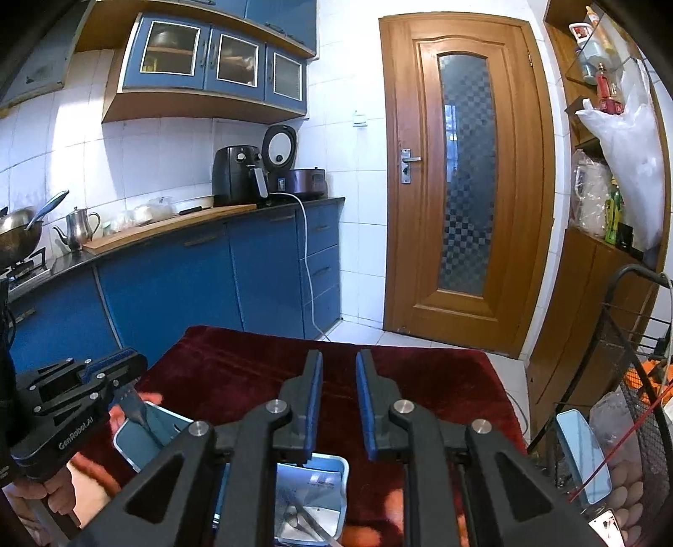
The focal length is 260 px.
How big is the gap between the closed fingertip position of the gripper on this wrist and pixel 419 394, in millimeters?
248

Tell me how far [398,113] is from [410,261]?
788 mm

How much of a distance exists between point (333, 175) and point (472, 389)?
1.343 meters

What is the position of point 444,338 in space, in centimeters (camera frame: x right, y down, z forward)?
(61.6, 26.7, 137.3)

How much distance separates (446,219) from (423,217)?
0.387 feet

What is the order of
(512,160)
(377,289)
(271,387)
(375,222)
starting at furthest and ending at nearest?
(377,289), (375,222), (512,160), (271,387)

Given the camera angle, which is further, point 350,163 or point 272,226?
point 350,163

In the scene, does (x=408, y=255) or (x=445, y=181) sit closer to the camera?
(x=445, y=181)

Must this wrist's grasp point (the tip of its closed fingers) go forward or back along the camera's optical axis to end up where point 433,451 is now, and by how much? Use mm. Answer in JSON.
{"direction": "back", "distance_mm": 72}

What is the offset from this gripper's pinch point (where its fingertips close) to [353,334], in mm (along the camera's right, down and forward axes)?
(99, 224, 1440)

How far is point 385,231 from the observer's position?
4.446ft

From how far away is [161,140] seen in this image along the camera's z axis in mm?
845

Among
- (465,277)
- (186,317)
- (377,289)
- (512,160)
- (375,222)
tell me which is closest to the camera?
(186,317)

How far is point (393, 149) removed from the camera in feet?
3.723

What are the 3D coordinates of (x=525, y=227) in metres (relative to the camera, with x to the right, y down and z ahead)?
(0.903, -0.308, 0.966)

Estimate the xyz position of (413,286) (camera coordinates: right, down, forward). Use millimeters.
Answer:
(415, -29, 1362)

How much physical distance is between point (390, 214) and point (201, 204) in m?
0.911

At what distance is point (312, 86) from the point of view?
1180 mm

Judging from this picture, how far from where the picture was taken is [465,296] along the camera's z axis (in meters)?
1.239

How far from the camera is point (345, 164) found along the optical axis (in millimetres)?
1312

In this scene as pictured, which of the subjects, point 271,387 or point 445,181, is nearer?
point 271,387

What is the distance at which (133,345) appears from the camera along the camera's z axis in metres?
0.545

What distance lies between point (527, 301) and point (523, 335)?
0.656 feet

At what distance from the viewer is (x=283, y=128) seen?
3.989ft

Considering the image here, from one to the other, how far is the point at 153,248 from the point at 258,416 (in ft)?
2.325

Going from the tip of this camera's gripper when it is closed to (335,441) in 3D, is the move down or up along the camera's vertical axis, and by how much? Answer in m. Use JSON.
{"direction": "down", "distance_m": 0.135}

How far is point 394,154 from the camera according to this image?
114.1 centimetres
